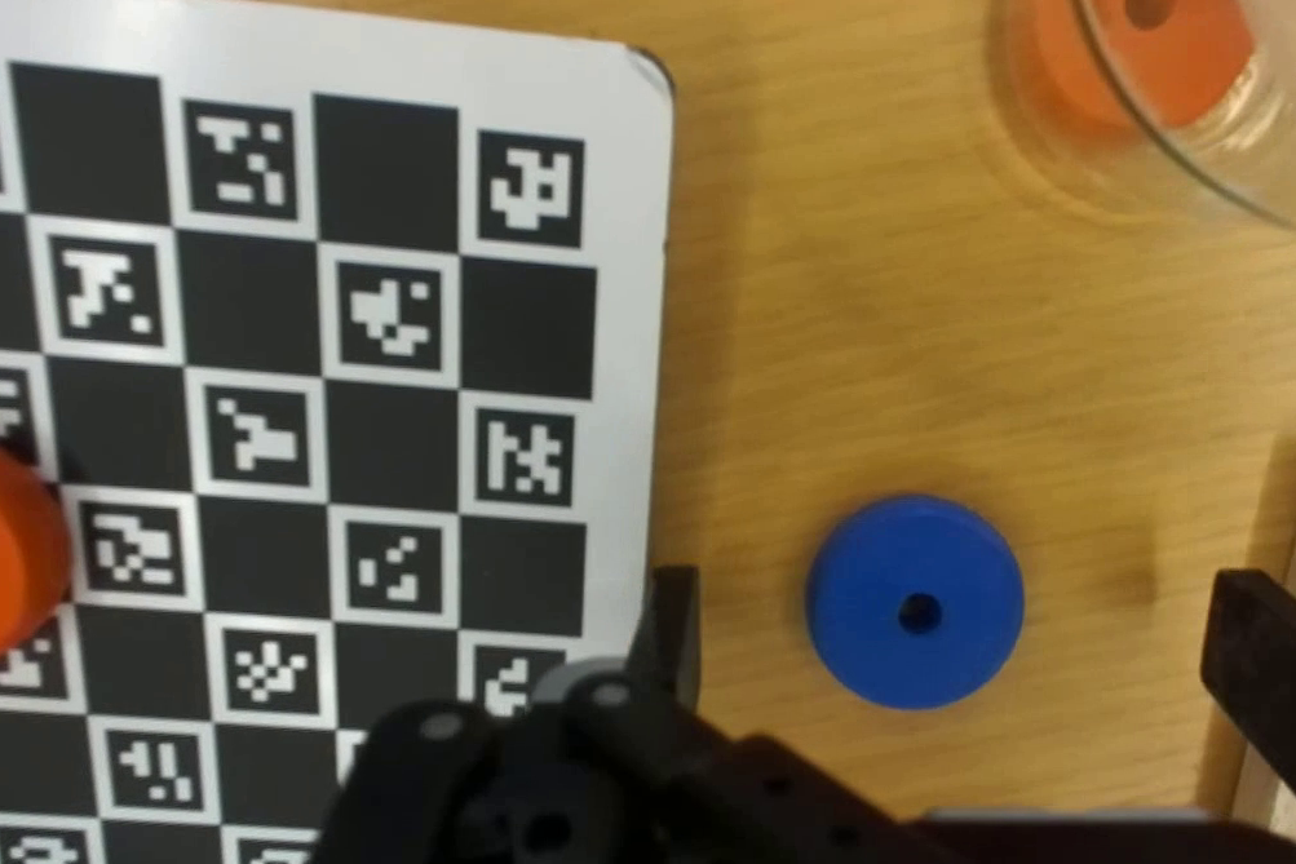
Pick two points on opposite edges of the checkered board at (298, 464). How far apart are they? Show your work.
Real span ≈ 9.4 cm
Edge pixels: (30, 464), (650, 464)
Span in pixels = 650 − 30 = 620 px
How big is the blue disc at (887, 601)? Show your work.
Real span ≈ 3.8 cm
Edge pixels: (805, 601), (1025, 601)
Span in pixels = 1025 − 805 = 220 px
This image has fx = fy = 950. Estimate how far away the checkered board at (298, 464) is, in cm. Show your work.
Depth = focal length × real span / span in pixels = 950 × 9.4 / 620 = 14.4 cm
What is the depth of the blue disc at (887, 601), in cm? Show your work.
Depth = focal length × real span / span in pixels = 950 × 3.8 / 220 = 16.4 cm
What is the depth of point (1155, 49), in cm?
14.2
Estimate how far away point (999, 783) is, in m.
0.182
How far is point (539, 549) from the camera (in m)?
0.152
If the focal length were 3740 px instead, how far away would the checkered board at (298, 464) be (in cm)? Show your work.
Depth = focal length × real span / span in pixels = 3740 × 9.4 / 620 = 56.7 cm
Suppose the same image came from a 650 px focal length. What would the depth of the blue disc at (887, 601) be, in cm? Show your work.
Depth = focal length × real span / span in pixels = 650 × 3.8 / 220 = 11.2 cm
